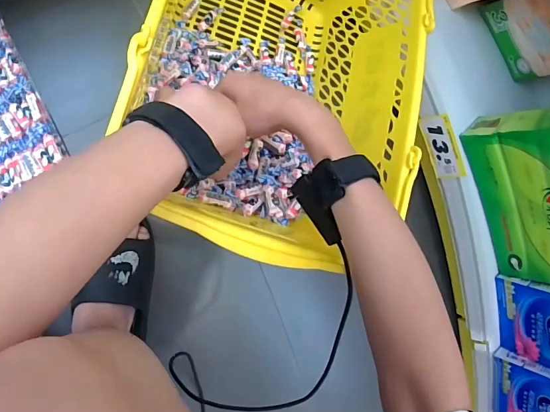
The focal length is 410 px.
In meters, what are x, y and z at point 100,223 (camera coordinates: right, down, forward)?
(-0.086, 0.007, 0.190)

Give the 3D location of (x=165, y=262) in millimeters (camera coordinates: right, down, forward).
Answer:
(-154, 80, 559)

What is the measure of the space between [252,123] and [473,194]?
1.453 ft

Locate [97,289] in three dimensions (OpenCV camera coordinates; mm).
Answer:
(-210, 97, 446)

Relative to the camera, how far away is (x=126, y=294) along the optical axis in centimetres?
46.9

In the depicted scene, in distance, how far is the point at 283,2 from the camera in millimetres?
628

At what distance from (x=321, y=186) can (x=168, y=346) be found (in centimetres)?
36.9

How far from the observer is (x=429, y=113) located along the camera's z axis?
23.79 inches

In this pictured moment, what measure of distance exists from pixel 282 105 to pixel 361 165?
0.294 ft

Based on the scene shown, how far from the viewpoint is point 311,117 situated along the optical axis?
0.36 m

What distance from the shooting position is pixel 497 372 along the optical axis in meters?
0.68

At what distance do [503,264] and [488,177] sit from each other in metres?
0.17

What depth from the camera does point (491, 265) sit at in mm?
673

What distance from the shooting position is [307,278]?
661 mm

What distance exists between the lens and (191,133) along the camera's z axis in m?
0.24

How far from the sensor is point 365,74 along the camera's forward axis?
1.743 feet
